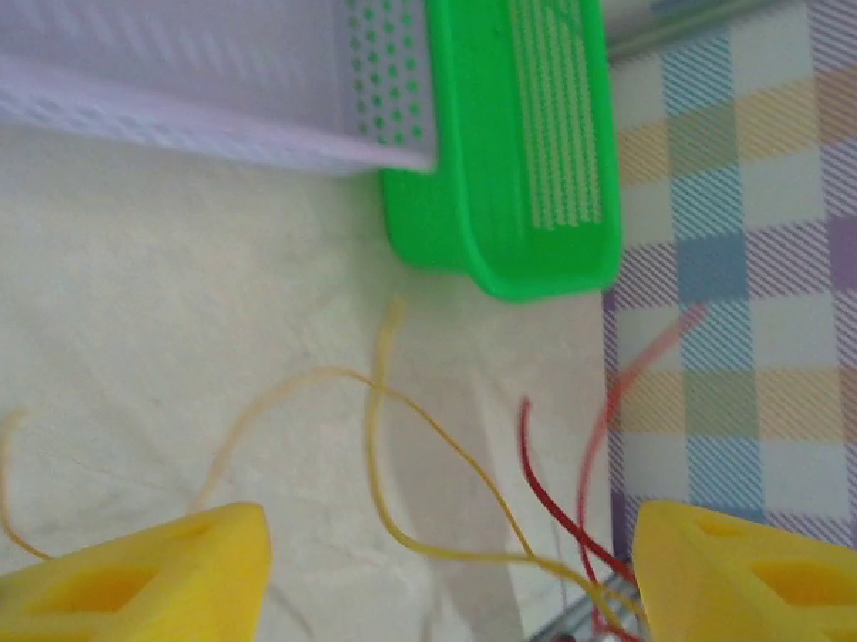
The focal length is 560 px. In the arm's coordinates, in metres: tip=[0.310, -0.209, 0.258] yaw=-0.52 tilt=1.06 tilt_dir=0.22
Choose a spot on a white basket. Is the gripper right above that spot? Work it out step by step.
White basket: pixel (302, 73)
Spot straight below the gripper: (0, 464)
Offset right in the image: about 0.131 m
Offset up in the image: about 0.244 m
Image right, in the arm's axes = (cos(yaw), sin(yaw)) = (cos(-0.52), sin(-0.52)) = (0.868, -0.497)
Image up, in the arm's axes = (-sin(yaw), cos(yaw)) = (0.497, 0.868)
Move = offset right * image right + offset up * image up = 0.131 * (0.868, -0.497) + 0.244 * (0.497, 0.868) = (0.235, 0.147) m
Goal = tip + move = (0.310, -0.209) + (0.235, 0.147) = (0.545, -0.062) m
Distance to move = sqrt(0.235^2 + 0.147^2) = 0.277 m
Lined up (within 0.02 m)? 0.277 >= 0.02, so no
